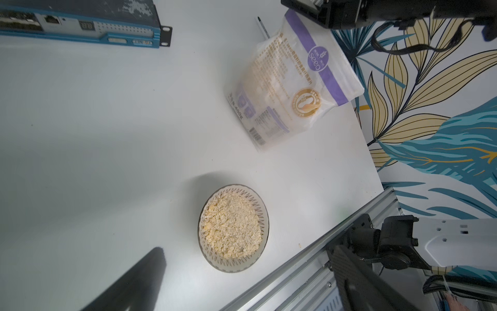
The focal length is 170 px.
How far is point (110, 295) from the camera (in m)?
0.063
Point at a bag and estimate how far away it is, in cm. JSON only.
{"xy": [299, 79], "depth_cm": 25.4}
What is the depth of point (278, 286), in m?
0.324
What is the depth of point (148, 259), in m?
0.082
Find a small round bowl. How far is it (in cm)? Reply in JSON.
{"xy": [230, 264], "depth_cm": 24.8}
